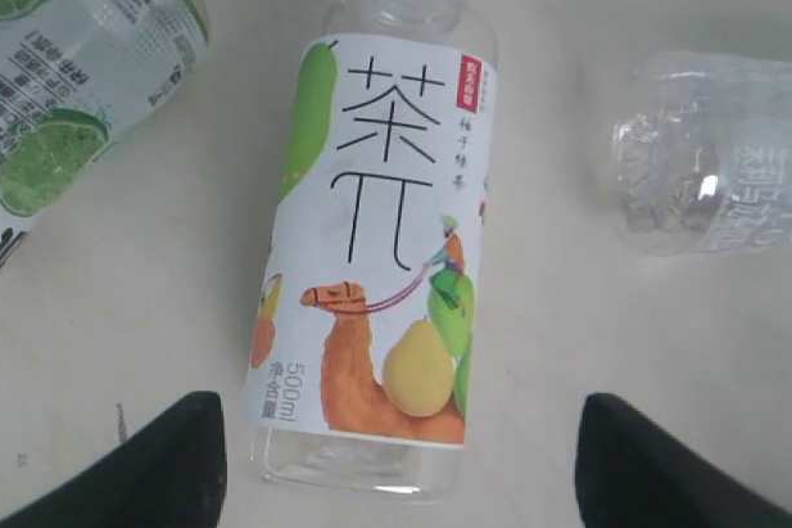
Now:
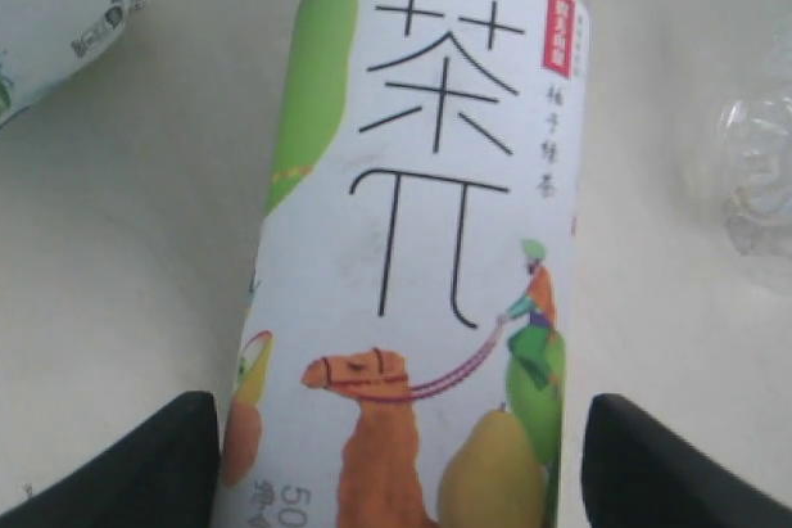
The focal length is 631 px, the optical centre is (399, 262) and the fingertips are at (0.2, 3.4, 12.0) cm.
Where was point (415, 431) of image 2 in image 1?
[369, 331]
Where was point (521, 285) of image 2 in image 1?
[440, 244]
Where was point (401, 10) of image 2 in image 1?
[364, 72]
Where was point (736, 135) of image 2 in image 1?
[618, 145]
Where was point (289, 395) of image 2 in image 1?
[292, 311]
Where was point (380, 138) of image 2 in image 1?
[350, 153]
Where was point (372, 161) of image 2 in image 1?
[345, 167]
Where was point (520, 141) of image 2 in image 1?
[441, 154]
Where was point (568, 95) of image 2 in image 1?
[475, 124]
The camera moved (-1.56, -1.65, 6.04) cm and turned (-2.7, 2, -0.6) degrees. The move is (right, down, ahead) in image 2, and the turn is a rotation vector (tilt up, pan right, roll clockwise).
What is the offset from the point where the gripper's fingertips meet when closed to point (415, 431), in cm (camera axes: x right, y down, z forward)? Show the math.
Match in image 1: (369, 331)
Lens distortion: small
Corrected for the turn = (369, 331) rotated by (2.7, -2, 0.6) degrees = (346, 301)
Parallax in y = 301 - 431 = -130 px
Pixels from centre = 301 - 262 = 39 px
Depth = (focal length × move down - pixels from centre × move ahead) / parallax = (631 × (-1.65) - 39 × 6.04) / (-130) = (-1041.15 - 235.56) / (-130) = -1276.71 / (-130) = 9.8 cm
Right of the camera = (x - centre x) × depth / focal length = (415 - 399) × 9.8 / 631 = 0.2 cm
Down from the camera = (y - centre y) × depth / focal length = (431 - 262) × 9.8 / 631 = 2.6 cm
From the fingertips = (right, down, depth) - fingertips = (0.2, 2.6, 9.8) - (0.2, 3.4, 12.0) = (0.0, -0.8, -2.2) cm
Is that point where the fingertips would close? maybe
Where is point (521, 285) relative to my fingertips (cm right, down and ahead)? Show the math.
Match in image 1: (440, 244)
Lens distortion: small
Corrected for the turn = (440, 244) rotated by (2.7, -2, 0.6) degrees = (418, 215)
Parallax in x = 418 - 521 = -103 px
Pixels from centre = 418 - 399 = 19 px
Depth = (focal length × move right - pixels from centre × move ahead) / parallax = (631 × (-1.56) - 19 × 6.04) / (-103) = (-984.36 - 114.76) / (-103) = -1099.12 / (-103) = 10.7 cm
Right of the camera = (x - centre x) × depth / focal length = (521 - 399) × 10.7 / 631 = 2.1 cm
Down from the camera = (y - centre y) × depth / focal length = (285 - 262) × 10.7 / 631 = 0.4 cm
From the fingertips = (right, down, depth) - fingertips = (2.1, 0.4, 10.7) - (0.2, 3.4, 12.0) = (1.9, -3.0, -1.3) cm
Is that point where the fingertips would close? no
